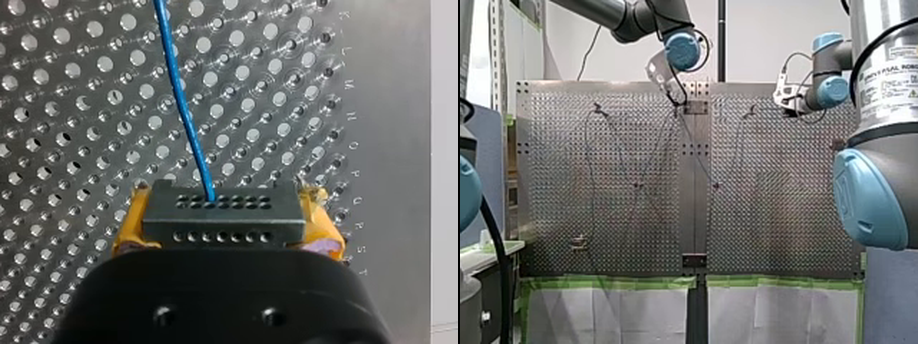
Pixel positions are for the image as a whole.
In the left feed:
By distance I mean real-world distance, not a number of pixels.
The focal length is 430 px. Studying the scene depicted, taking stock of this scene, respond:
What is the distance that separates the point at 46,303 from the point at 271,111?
22.5cm

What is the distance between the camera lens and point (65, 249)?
317mm

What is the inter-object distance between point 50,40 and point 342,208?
23.0 centimetres

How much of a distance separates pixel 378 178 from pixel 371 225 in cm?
3.9

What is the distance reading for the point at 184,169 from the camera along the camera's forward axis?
310mm

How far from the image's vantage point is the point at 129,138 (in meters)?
0.296

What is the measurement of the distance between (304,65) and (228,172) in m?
0.091

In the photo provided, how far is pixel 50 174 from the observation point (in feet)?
0.966

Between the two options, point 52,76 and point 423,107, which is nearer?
point 52,76

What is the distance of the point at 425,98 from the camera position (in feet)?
0.970

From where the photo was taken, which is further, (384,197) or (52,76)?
(384,197)

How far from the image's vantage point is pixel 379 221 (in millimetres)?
329

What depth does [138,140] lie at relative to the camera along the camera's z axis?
0.979ft

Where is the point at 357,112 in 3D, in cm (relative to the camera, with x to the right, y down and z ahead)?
(8.8, -4.1, 29.8)

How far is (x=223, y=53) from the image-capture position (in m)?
0.282

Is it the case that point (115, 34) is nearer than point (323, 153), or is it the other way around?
point (115, 34)

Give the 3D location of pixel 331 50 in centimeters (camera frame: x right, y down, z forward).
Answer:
(6.6, -7.8, 28.3)
